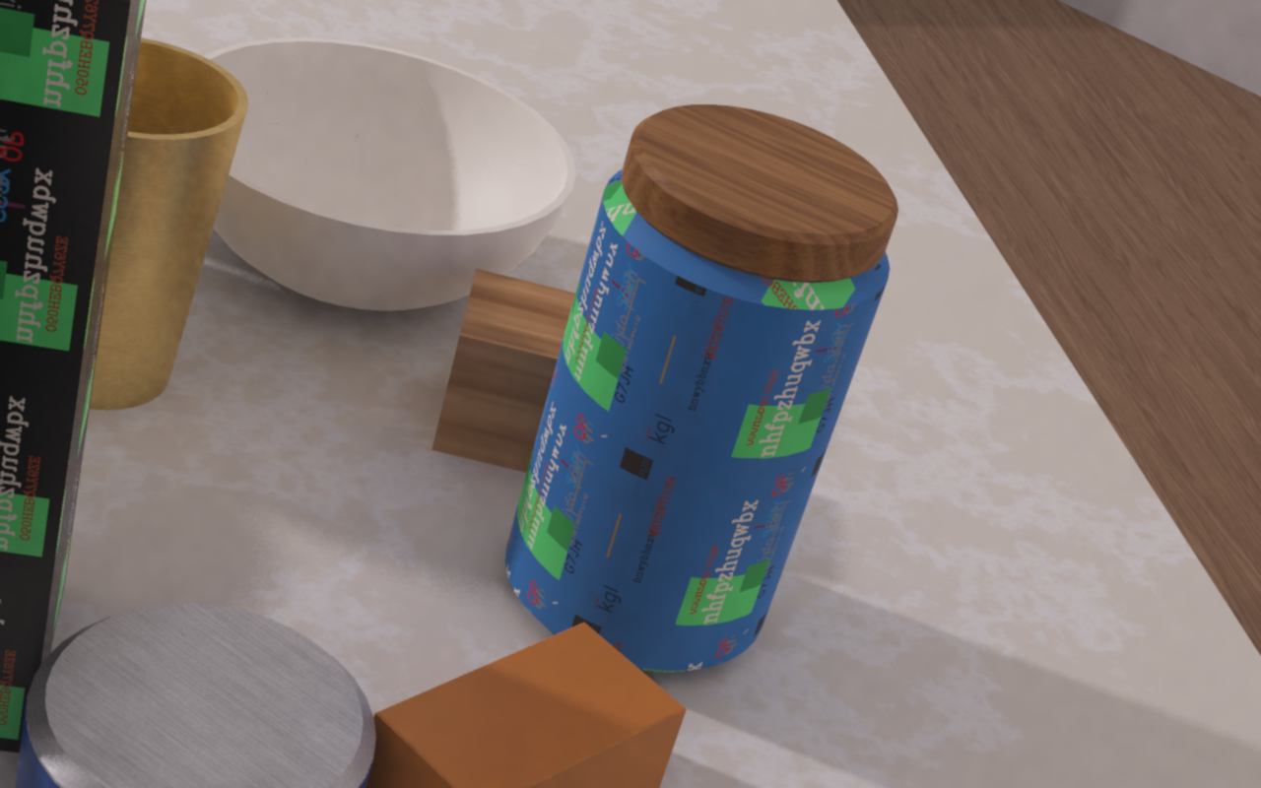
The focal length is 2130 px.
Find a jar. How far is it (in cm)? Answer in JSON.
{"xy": [699, 382], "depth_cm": 57.2}
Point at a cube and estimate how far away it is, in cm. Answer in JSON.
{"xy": [502, 369], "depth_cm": 68.3}
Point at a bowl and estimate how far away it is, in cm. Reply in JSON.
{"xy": [383, 170], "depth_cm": 82.5}
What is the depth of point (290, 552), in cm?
63.7
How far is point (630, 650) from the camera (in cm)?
62.0
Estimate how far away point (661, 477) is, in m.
0.588
